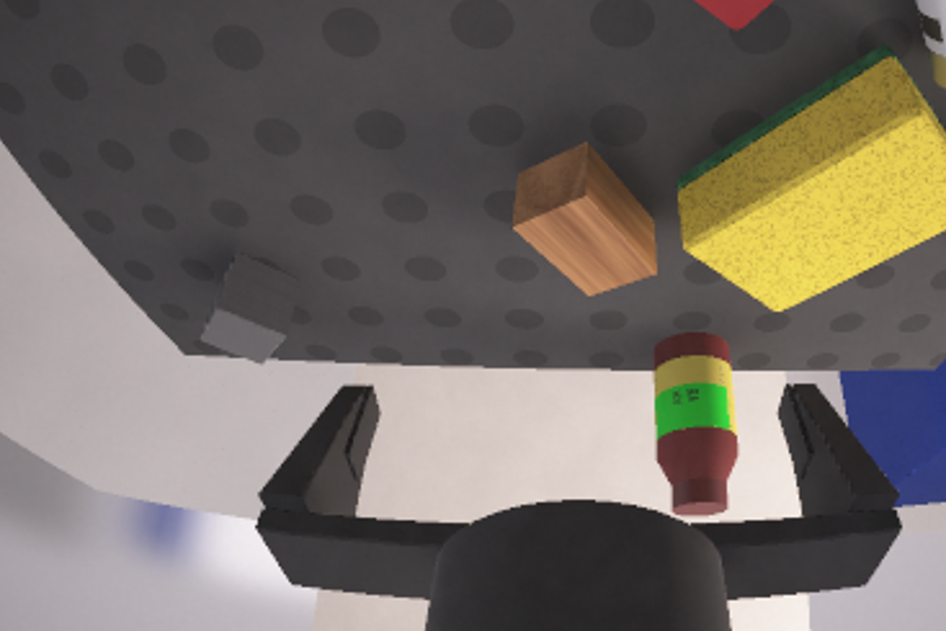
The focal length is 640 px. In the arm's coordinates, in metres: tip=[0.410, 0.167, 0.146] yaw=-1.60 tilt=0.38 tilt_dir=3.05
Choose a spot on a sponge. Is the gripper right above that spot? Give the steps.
Sponge: at (826, 186)
Spot straight below the gripper: (585, 107)
Gap right in the image ≈ 0.080 m
Gap up in the image ≈ 0.000 m
Image right, in the arm's axes = (cos(yaw), sin(yaw)) = (cos(-1.60), sin(-1.60)) = (-0.029, -1.000)
Image up, in the arm's axes = (-sin(yaw), cos(yaw)) = (1.000, -0.029)
Move = gap right × image right + gap up × image up = 0.080 × (-0.029, -1.000) + 0.000 × (1.000, -0.029) = (-0.002, -0.080) m
New position = tip + move = (0.410, 0.167) + (-0.002, -0.080) = (0.408, 0.087) m
Length of the move = √((-0.002)² + (-0.080)²) = 0.080 m
Lined up (within 0.02 m)? 0.080 ≥ 0.02, so no
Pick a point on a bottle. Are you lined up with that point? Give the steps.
Bottle: at (694, 421)
Spot straight below the gripper: (585, 107)
Gap right in the image ≈ 0.058 m
Gap up in the image ≈ -0.156 m
Image right, in the arm's axes = (cos(yaw), sin(yaw)) = (cos(-1.60), sin(-1.60)) = (-0.029, -1.000)
Image up, in the arm's axes = (-sin(yaw), cos(yaw)) = (1.000, -0.029)
Move = gap right × image right + gap up × image up = 0.058 × (-0.029, -1.000) + (-0.156) × (1.000, -0.029) = (-0.158, -0.053) m
New position = tip + move = (0.410, 0.167) + (-0.158, -0.053) = (0.252, 0.114) m
Length of the move = √((-0.158)² + (-0.053)²) = 0.167 m
Lined up (within 0.02 m)? 0.167 ≥ 0.02, so no
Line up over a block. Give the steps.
Block: at (586, 220)
Spot straight below the gripper: (585, 107)
Gap right in the image ≈ 0.000 m
Gap up in the image ≈ -0.030 m
Image right, in the arm's axes = (cos(yaw), sin(yaw)) = (cos(-1.60), sin(-1.60)) = (-0.029, -1.000)
Image up, in the arm's axes = (-sin(yaw), cos(yaw)) = (1.000, -0.029)
Move = gap right × image right + gap up × image up = 0.000 × (-0.029, -1.000) + (-0.030) × (1.000, -0.029) = (-0.030, 0.001) m
New position = tip + move = (0.410, 0.167) + (-0.030, 0.001) = (0.380, 0.168) m
Length of the move = √((-0.030)² + 0.001²) = 0.030 m
Lined up before moving (within 0.02 m)? 0.030 ≥ 0.02, so no
